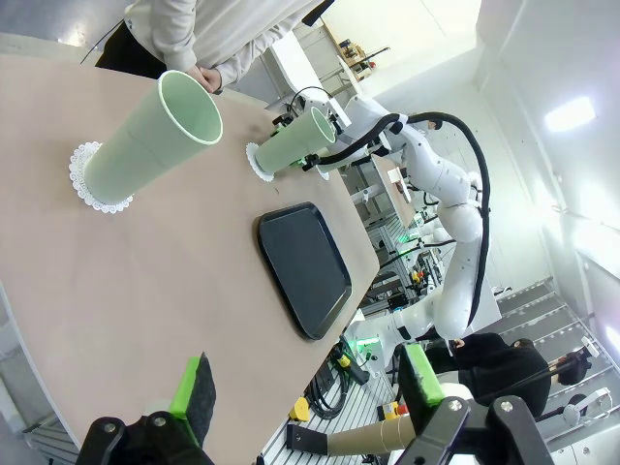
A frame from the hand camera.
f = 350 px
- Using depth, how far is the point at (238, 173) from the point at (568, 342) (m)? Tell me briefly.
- Just about 4.85 m.
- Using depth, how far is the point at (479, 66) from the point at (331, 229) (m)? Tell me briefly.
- Just about 4.20 m.
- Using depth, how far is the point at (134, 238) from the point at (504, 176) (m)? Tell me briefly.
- Just about 5.60 m.
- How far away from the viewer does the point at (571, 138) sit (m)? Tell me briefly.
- It's about 2.52 m away.
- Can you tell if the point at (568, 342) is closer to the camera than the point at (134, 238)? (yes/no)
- no
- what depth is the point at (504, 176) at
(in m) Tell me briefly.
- It's 4.86 m away.
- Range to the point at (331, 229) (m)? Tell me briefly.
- Somewhere near 1.00 m.
